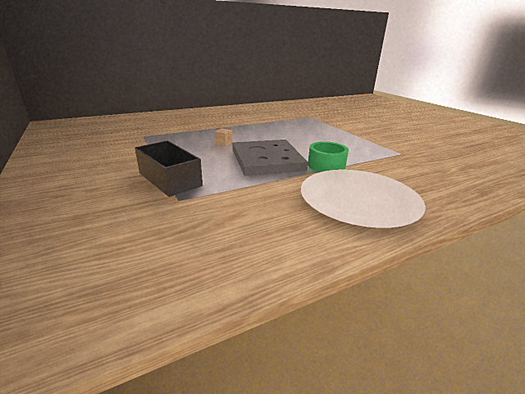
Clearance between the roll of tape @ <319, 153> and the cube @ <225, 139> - 249 mm
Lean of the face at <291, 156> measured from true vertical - 89 deg
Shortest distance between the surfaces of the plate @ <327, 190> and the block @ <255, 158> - 43 mm
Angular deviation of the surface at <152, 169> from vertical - 0 deg
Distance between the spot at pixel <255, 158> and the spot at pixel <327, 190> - 197 mm
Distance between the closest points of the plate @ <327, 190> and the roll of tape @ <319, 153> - 7 mm
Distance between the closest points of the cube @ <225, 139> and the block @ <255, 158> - 39 mm
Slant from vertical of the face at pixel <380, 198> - 90 deg
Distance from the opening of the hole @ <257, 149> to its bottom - 3 mm
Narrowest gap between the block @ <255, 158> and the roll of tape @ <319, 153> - 13 mm
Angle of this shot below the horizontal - 29 deg
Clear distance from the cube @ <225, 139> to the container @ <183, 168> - 183 mm
